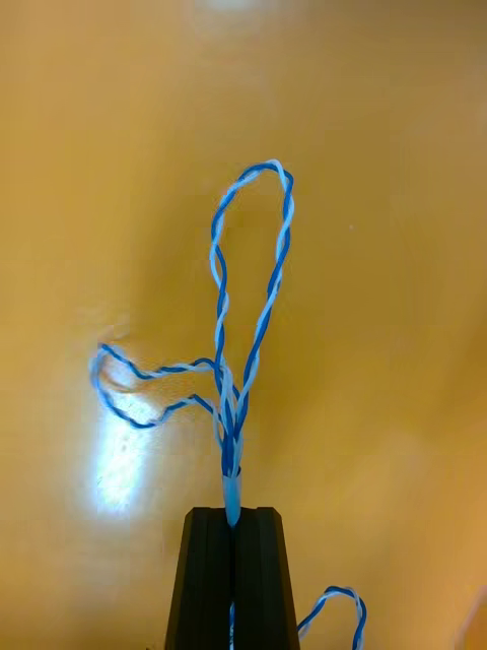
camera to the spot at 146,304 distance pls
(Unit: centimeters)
12.6 cm

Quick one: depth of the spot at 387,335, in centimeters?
13.0 cm

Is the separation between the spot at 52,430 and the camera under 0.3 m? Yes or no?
yes

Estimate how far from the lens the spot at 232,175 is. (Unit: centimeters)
11.6 cm

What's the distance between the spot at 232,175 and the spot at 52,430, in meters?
0.105 m

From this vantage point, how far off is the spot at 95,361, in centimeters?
13.2 cm

